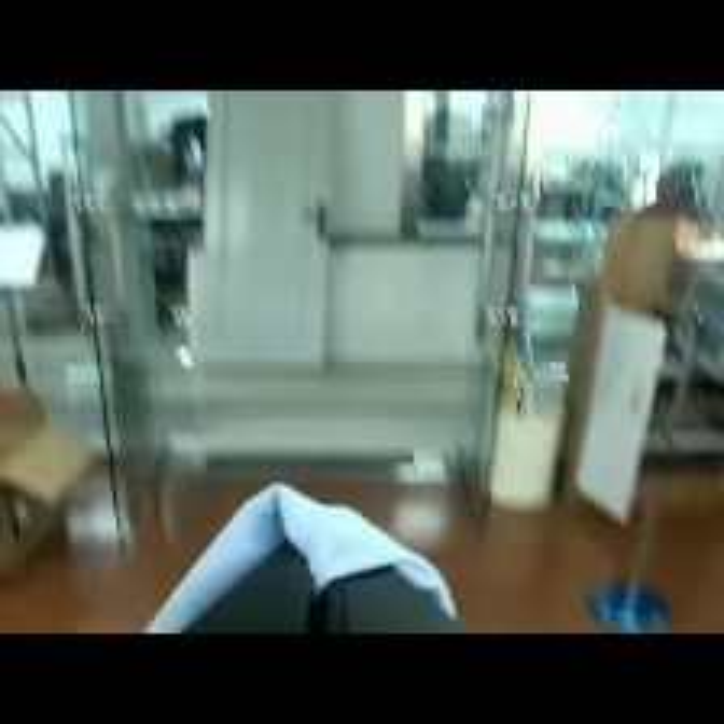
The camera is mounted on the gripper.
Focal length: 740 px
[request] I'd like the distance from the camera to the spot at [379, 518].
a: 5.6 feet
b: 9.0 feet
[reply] b: 9.0 feet
